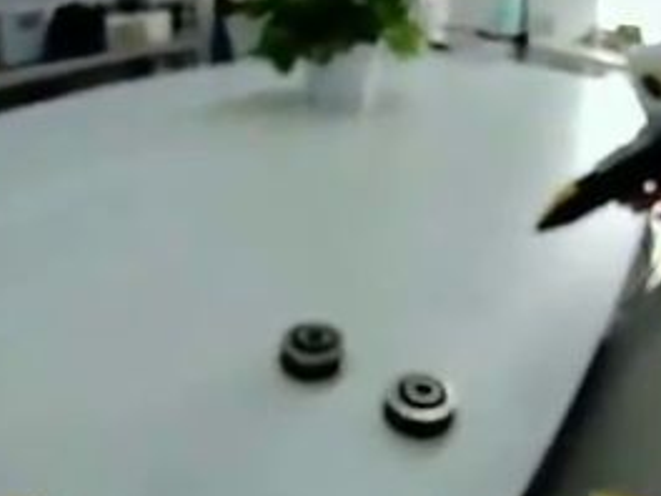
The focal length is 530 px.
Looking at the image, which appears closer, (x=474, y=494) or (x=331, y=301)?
(x=474, y=494)

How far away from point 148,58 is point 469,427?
2961mm

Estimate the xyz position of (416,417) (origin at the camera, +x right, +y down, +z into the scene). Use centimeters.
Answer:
(4.9, 9.4, 28.5)

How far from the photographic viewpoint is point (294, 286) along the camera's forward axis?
42.9 centimetres

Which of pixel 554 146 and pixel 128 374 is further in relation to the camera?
pixel 554 146

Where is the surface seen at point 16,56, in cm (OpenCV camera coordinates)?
(-138.9, -87.1, 197.0)

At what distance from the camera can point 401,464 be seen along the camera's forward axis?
0.273 meters

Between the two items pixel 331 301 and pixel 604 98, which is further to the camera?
pixel 604 98

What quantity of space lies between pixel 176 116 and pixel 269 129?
197 mm

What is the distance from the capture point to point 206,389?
0.318 m

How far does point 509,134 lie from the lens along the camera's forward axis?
0.903 m

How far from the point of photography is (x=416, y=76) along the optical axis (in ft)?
4.558

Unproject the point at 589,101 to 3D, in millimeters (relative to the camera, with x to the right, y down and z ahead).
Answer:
(727, -411, 1328)

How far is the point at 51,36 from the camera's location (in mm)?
2028

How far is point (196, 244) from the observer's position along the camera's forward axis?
488 mm

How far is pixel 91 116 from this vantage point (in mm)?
939

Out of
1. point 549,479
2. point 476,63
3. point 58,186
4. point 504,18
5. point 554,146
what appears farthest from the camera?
point 504,18

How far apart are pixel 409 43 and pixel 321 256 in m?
0.620

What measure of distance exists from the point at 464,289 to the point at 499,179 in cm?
30.4

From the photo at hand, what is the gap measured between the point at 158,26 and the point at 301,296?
2612 mm

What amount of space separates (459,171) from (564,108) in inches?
25.95

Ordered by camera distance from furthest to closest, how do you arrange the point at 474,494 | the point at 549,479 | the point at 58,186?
the point at 58,186, the point at 549,479, the point at 474,494

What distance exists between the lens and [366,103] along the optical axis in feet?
3.326
